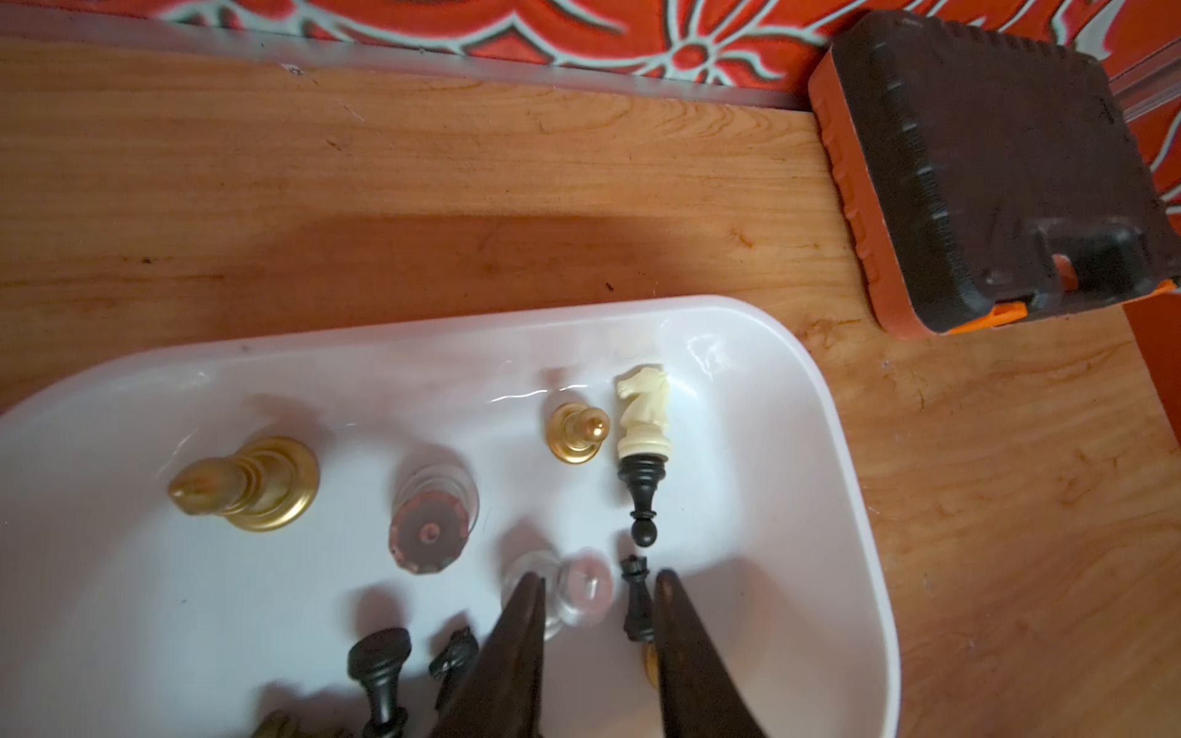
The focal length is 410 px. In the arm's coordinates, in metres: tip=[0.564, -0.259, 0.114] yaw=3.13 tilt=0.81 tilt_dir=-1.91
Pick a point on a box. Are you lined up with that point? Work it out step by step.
Box: at (785, 486)
Going straight down, the gripper lands at: (532, 545)
Offset right in the image ≈ 0.101 m
Offset up in the image ≈ 0.022 m
Image right, in the arm's axes = (cos(yaw), sin(yaw)) = (cos(3.13), sin(3.13)) = (-1.000, 0.012)
Image up, in the arm's axes = (-sin(yaw), cos(yaw)) = (-0.012, -1.000)
Move = offset right × image right + offset up × image up = 0.101 × (-1.000, 0.012) + 0.022 × (-0.012, -1.000) = (-0.101, -0.021) m
Target = tip + move = (0.564, -0.259) + (-0.101, -0.021) = (0.463, -0.280) m
Distance to move = √((-0.101)² + (-0.021)²) = 0.103 m
Lined up (within 0.02 m)? 0.103 ≥ 0.02, so no
